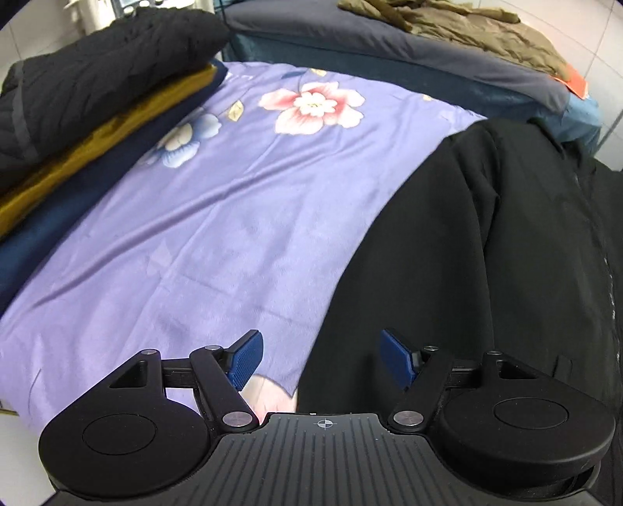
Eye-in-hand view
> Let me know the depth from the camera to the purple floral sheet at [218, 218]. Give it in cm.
28.7
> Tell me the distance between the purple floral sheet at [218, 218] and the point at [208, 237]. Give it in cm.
2.5
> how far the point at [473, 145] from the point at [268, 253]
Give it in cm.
27.1
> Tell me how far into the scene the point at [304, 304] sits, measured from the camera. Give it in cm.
24.4
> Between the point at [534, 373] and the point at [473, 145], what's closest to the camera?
point at [534, 373]
